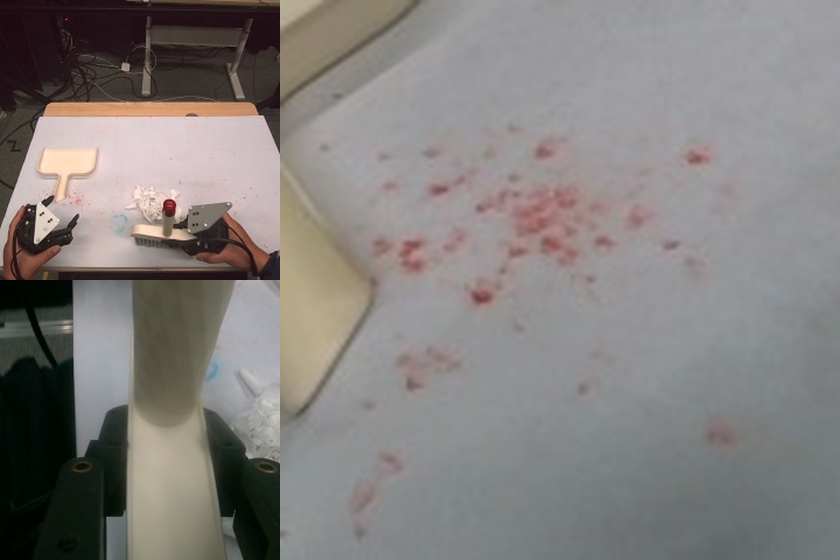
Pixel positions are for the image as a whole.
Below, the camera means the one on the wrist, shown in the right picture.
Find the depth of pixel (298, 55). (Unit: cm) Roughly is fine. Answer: 21
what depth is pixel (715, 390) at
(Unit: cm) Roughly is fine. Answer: 15
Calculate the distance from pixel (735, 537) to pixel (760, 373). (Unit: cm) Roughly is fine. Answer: 3
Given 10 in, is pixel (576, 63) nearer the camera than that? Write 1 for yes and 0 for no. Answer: 1
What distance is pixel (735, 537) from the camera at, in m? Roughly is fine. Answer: 0.14
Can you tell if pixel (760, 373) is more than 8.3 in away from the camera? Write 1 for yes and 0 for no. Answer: 0
